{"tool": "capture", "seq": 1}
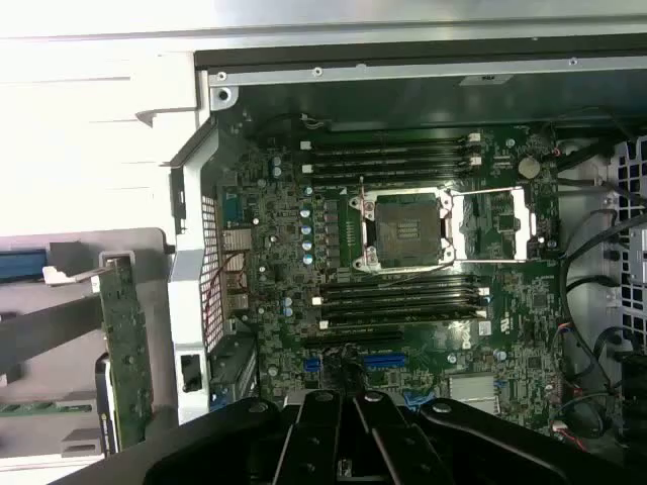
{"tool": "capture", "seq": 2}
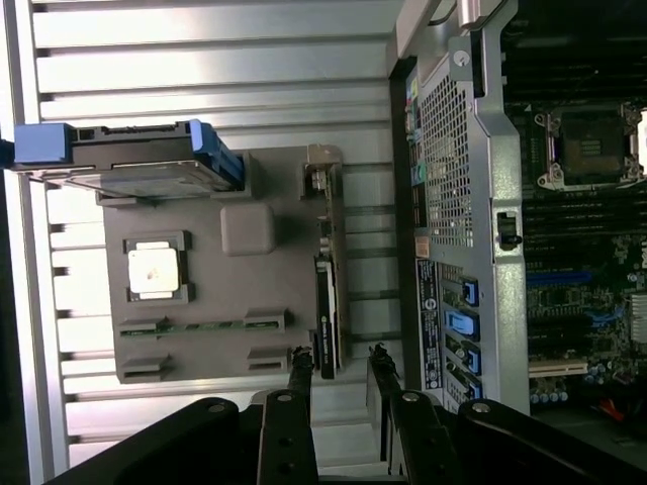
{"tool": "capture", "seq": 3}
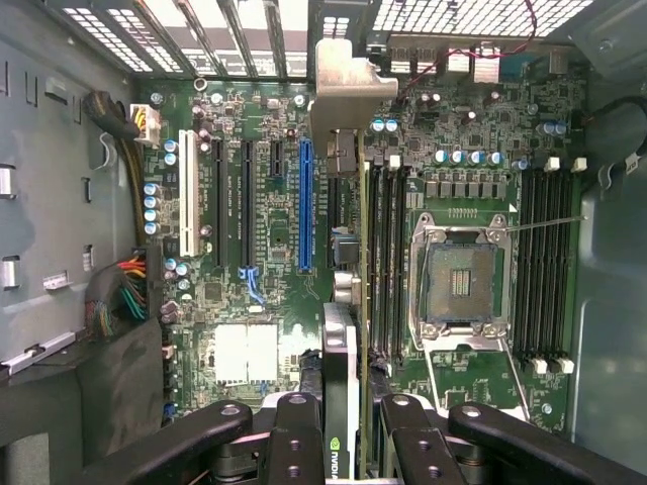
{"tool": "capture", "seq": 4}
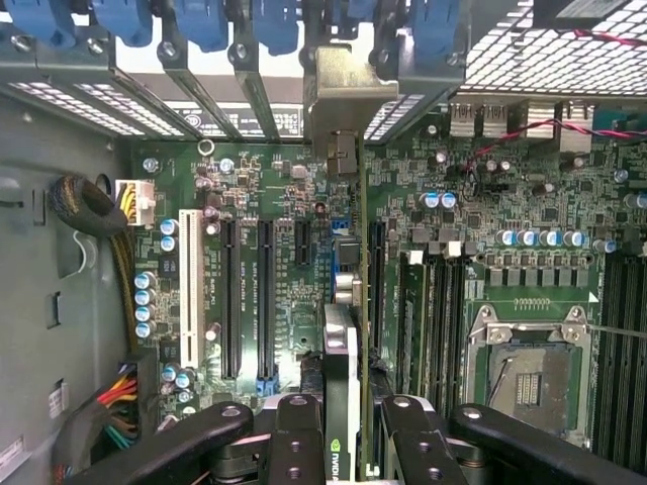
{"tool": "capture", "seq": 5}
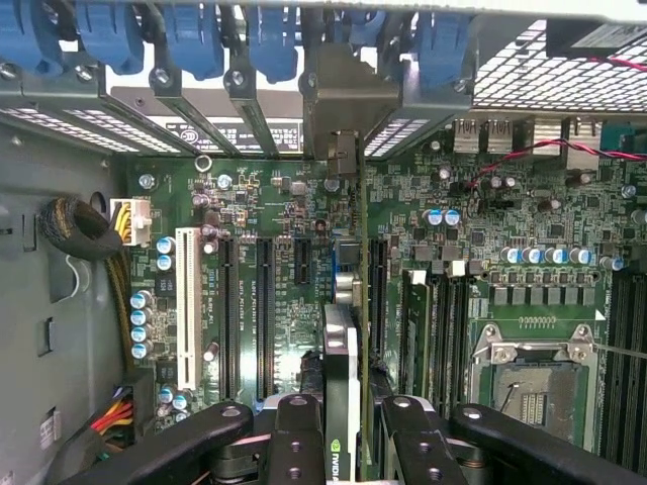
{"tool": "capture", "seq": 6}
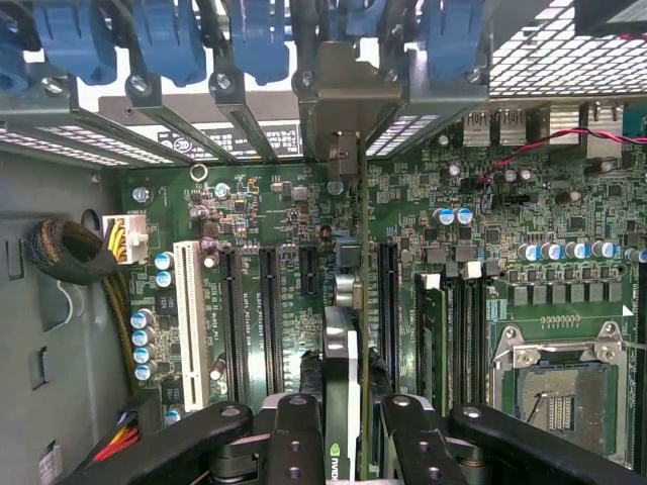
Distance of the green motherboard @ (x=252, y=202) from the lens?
Approximately 0.207 meters.

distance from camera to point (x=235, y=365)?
Approximately 0.212 meters.

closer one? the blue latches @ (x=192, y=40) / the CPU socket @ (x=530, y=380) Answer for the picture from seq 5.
The blue latches.

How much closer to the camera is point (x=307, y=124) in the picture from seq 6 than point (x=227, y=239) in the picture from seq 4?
0.094 meters.

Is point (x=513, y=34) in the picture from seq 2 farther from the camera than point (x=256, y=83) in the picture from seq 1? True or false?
True.

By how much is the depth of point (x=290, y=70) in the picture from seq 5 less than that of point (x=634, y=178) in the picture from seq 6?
0.109 meters.

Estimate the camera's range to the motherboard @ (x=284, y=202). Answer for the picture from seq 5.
Approximately 0.219 meters.

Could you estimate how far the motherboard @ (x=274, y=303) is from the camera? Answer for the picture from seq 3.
Approximately 0.292 meters.

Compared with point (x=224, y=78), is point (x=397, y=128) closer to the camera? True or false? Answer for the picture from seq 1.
False.

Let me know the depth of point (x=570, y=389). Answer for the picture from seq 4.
Approximately 0.240 meters.

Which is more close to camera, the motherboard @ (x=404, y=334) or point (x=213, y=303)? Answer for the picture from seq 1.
Point (x=213, y=303).

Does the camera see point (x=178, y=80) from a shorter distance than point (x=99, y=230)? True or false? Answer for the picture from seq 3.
False.

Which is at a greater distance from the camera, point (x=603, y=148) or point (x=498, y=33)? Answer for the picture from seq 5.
Point (x=603, y=148).

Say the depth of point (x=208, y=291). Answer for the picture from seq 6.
Approximately 0.209 meters.

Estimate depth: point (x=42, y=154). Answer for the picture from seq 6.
Approximately 0.145 meters.

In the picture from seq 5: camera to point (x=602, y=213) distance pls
Approximately 0.227 meters.

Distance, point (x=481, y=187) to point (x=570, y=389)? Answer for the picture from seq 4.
Approximately 0.135 meters.

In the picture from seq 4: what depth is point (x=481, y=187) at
Approximately 0.227 meters.

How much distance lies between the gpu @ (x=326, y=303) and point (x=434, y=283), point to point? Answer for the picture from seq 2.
Approximately 0.119 meters.

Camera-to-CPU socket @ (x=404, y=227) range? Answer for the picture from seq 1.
Approximately 0.359 meters.

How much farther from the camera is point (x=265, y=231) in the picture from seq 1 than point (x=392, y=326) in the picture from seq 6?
0.147 meters.

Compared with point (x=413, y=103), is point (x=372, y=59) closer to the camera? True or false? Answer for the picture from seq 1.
True.

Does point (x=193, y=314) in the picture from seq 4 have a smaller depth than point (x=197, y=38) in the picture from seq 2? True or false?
True.

